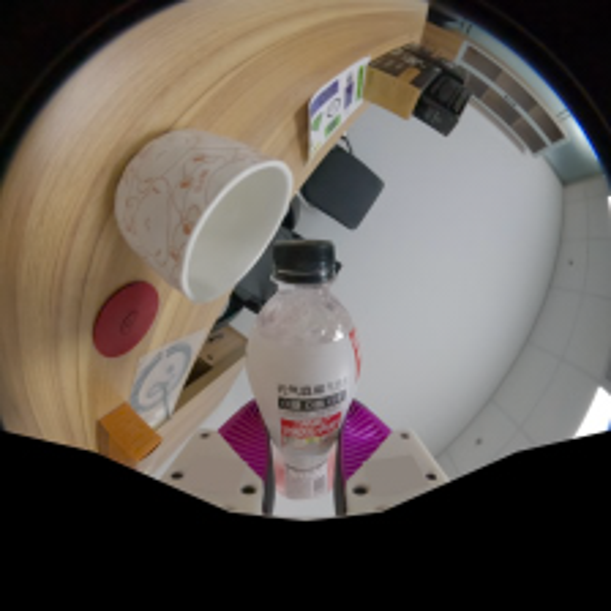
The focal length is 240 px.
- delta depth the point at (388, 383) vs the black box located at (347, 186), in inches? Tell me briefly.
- About 16.0 in further away.
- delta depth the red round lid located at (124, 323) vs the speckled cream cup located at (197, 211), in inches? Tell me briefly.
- About 3.8 in further away.
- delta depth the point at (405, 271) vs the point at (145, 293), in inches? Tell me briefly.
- About 49.9 in further away.
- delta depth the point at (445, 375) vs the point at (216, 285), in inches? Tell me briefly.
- About 54.1 in further away.
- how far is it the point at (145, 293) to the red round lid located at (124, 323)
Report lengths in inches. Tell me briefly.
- Best guess: 1.5 in.
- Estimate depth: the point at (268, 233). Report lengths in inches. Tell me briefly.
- I'd estimate 6.3 in.
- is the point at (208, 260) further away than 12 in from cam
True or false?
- false
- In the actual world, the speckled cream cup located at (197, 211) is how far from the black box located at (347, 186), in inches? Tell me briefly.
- I'd say 49.6 in.
